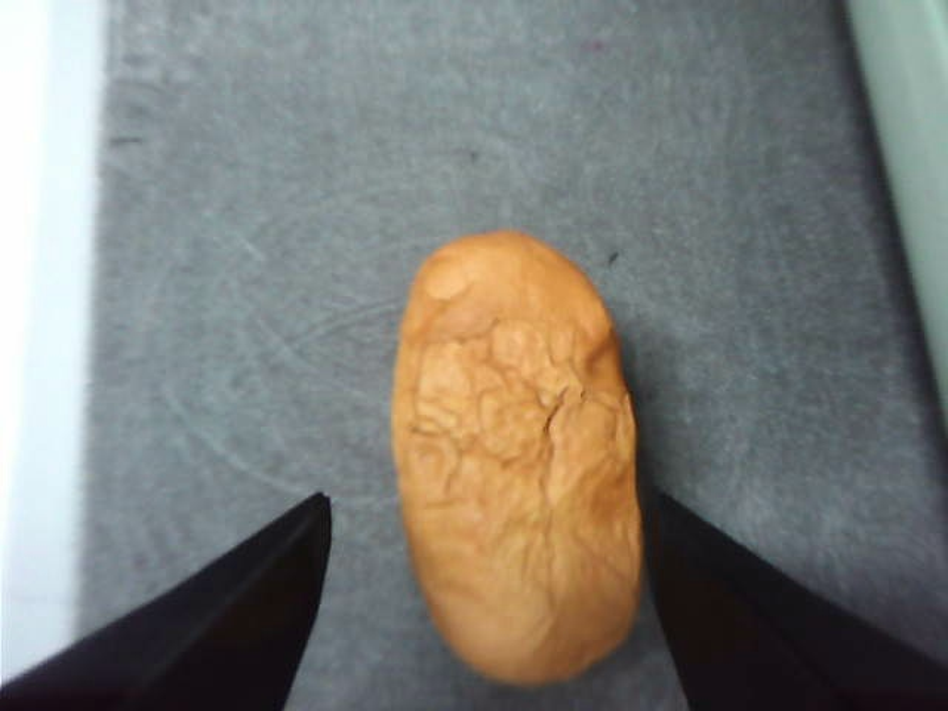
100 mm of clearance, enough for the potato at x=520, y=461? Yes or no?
Yes.
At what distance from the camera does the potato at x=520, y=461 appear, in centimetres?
12.2 cm.
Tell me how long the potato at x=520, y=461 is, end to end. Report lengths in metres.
0.086 m.
